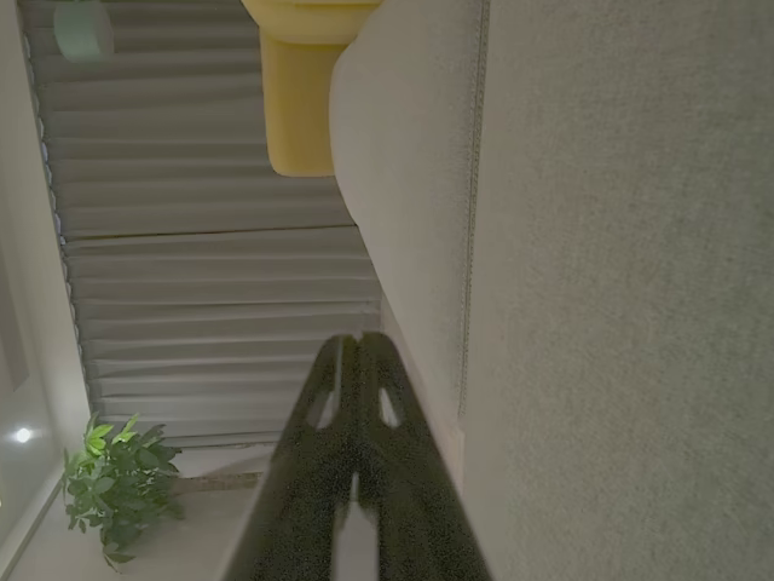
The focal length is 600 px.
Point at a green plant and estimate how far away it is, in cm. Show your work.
Location: (121, 479)
Endpoints: (68, 527), (165, 443)
Size in pixels = √((165 − 68)² + (527 − 443)²) = 128 px
Physical size ≈ 72.6 cm
Distance = focal length × physical size / size in pixels = 600 × 72.6 / 128 = 340.3 cm
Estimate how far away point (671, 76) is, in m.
0.176
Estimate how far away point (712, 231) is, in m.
0.161
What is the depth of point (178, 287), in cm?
392.2
